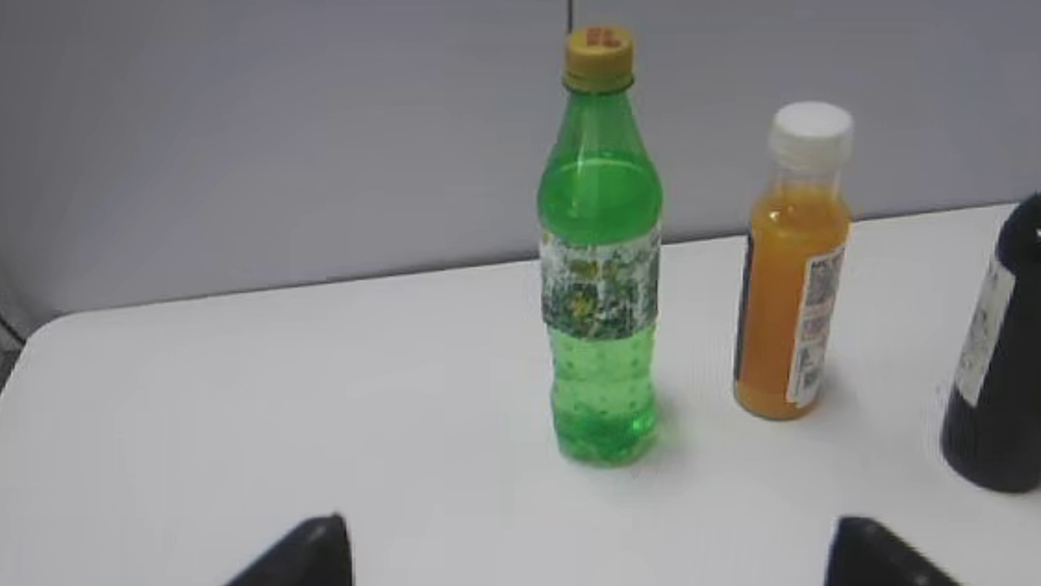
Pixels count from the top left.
The soda bottle located at (602,188) — real length? Round it. Answer: 9 in
What's the minimum gripper opening that fits around the soda bottle located at (602,188)? Round it. Answer: 2 in
